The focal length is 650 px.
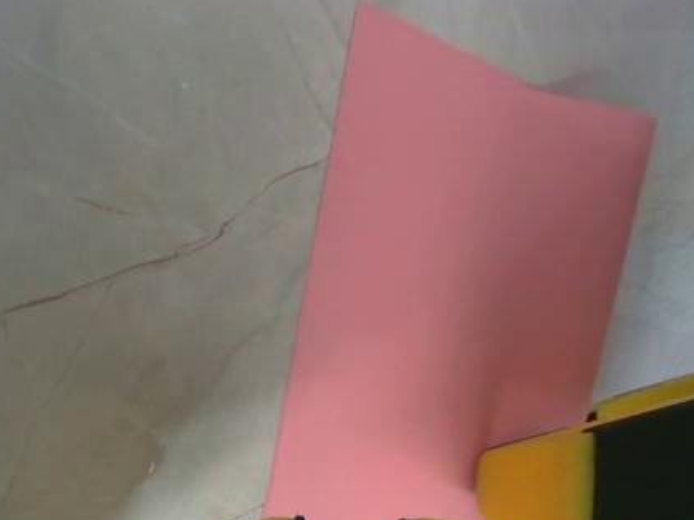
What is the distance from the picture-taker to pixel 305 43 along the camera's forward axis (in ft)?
0.33

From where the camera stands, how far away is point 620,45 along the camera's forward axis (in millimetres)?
170

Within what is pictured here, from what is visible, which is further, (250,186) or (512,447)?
(512,447)

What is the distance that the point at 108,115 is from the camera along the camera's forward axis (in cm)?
8.1

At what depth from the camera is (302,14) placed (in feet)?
0.32

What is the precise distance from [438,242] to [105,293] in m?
0.07

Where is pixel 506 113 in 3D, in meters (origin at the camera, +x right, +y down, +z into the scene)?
(0.034, -0.031, 0.141)

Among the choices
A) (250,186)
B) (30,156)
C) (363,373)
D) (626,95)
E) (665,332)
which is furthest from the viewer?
(665,332)

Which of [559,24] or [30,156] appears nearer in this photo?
[30,156]

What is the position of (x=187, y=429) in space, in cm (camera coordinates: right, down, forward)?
(-2.5, 2.6, 9.9)

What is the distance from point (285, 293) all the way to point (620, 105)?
11.9cm

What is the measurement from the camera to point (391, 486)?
14.1cm

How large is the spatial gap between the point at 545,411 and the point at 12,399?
149 millimetres

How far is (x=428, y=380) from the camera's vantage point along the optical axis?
142 mm

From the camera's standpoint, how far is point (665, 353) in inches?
9.91

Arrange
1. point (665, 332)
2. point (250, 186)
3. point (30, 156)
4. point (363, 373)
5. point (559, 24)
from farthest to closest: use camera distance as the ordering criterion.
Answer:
point (665, 332) → point (559, 24) → point (363, 373) → point (250, 186) → point (30, 156)

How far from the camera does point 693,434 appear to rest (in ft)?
0.36

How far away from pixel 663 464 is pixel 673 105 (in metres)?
0.13

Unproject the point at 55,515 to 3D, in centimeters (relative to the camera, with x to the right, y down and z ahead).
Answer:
(-4.0, 3.5, 8.7)

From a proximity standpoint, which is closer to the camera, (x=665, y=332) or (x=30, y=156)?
(x=30, y=156)

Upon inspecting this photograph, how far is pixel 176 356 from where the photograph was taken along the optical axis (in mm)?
95

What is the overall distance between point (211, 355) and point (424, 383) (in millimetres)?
58

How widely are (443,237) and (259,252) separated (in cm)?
4.7
